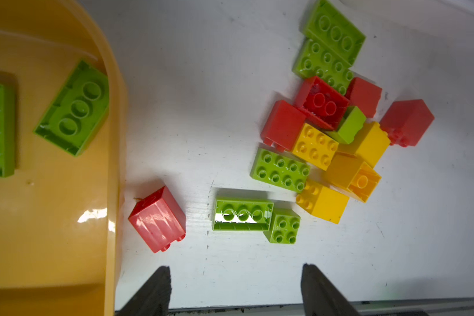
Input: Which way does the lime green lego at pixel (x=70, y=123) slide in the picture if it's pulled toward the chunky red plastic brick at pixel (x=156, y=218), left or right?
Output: right
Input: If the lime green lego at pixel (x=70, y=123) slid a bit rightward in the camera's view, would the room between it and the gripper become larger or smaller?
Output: smaller
